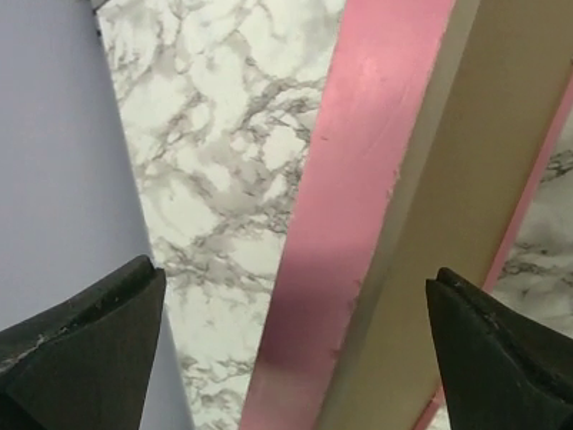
does the point at x=209, y=27 sit further than 130 cm away from the lens
A. Yes
B. No
B
How far does the camera sit from the point at x=520, y=392?
A. 3.7 cm
B. 8.0 cm
C. 17.2 cm
B
What's the distance to the point at x=280, y=323 from the camera position?
A. 13.6 cm
B. 7.7 cm
C. 24.1 cm
A
The point at x=190, y=272 vs the point at x=349, y=150: is the first one nearer the camera?
A. No
B. Yes
A
Along the viewing direction, how far away is the point at x=267, y=249?
A. 60.3 cm
B. 32.7 cm
A
So how far is the point at x=477, y=353 from the point at x=280, y=323?
A. 8.7 cm
B. 5.0 cm
B
Tell me the distance from the viewpoint to the point at x=477, y=353.
A. 20.0 cm
B. 10.1 cm
B
